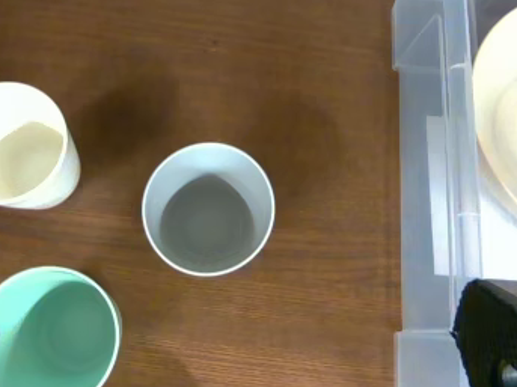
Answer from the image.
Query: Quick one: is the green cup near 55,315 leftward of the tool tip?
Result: yes
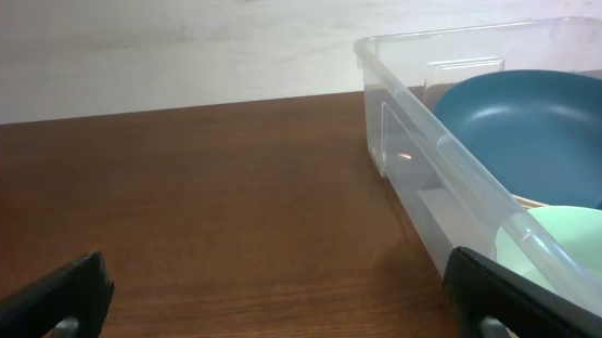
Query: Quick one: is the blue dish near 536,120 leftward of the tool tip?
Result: no
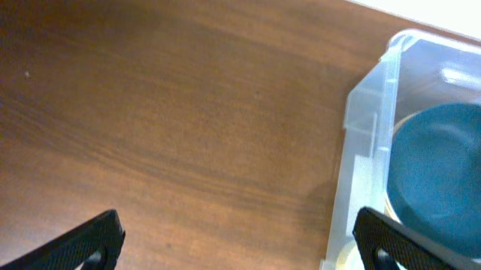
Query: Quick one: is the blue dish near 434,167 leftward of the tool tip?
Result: no
